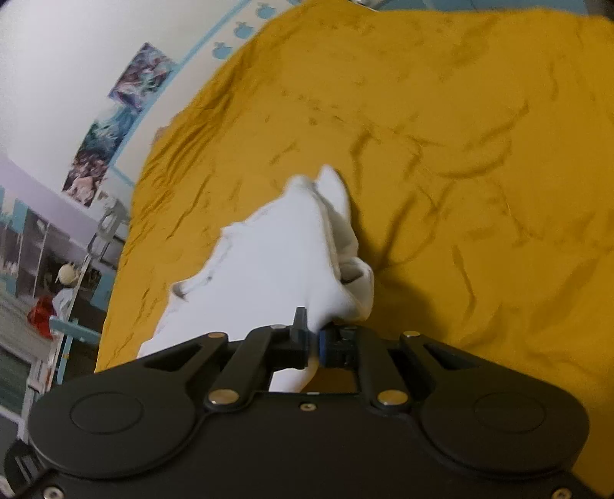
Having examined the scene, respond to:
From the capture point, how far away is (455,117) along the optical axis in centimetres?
24.6

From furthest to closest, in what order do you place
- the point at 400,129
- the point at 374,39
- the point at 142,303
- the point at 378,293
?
the point at 142,303 > the point at 374,39 > the point at 400,129 > the point at 378,293

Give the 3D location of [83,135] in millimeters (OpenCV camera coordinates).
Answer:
(-1483, -737, 1348)

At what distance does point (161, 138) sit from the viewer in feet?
4.32

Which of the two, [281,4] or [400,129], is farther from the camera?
[281,4]

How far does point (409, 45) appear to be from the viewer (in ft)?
1.36

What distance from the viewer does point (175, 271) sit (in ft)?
2.02

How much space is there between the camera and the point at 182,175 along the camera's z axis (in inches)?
46.81

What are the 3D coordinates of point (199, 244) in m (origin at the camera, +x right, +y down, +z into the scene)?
(-0.228, -0.004, 0.577)

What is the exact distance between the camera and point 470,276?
0.543ft

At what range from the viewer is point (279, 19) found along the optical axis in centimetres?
112.1

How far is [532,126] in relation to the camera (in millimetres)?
174

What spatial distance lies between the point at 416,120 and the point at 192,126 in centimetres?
121.3

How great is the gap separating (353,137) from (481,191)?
207 millimetres

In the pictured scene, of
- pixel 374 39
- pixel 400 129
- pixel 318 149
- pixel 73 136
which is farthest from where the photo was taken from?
pixel 73 136

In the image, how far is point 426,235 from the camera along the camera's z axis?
0.21 metres

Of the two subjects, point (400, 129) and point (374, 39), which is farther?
point (374, 39)

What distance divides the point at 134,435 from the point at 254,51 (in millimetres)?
1489

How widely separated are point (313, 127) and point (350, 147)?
0.514 ft

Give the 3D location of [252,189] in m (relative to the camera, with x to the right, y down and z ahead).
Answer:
(-0.101, -0.107, 0.514)

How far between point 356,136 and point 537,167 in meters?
0.24

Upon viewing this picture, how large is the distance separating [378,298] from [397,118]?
0.23 meters

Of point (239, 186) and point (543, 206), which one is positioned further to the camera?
point (239, 186)
